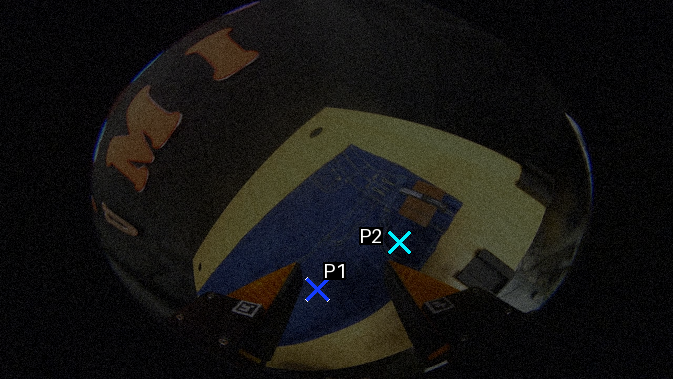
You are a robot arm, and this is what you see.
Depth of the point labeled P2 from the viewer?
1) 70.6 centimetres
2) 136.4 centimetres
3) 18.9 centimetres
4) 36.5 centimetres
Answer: 3)
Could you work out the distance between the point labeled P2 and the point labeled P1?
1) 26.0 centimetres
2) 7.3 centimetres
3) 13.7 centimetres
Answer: 3)
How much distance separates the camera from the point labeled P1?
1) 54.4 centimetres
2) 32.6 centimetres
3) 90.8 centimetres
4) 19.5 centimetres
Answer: 4)
